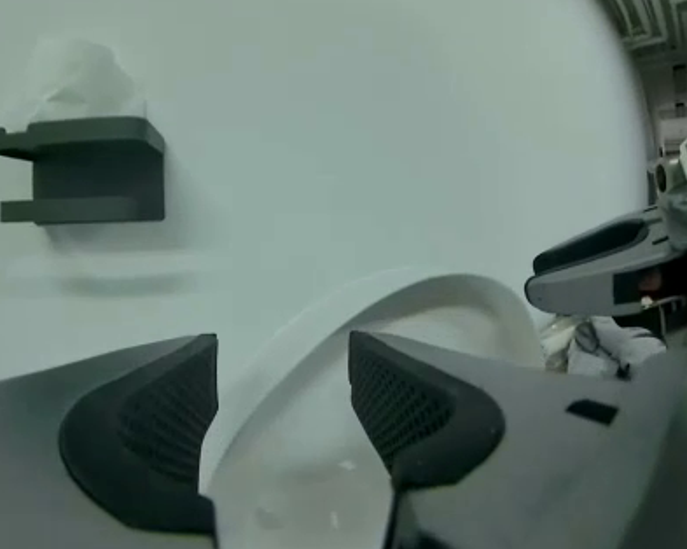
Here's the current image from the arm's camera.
Checking: how far is the spot at pixel column 81, row 84 from my camera right now, in cm?
approximately 11.9 cm
How far is the white wad at column 88, row 77 to the white wall at column 341, row 28, in cm?
approximately 33.4 cm
Does the camera see the white wall at column 341, row 28 at a greater distance than the white wad at column 88, row 77? Yes or no?
yes
How far is the spot at pixel column 81, row 84 to the spot at pixel column 250, row 83, in cm?
approximately 19.1 cm
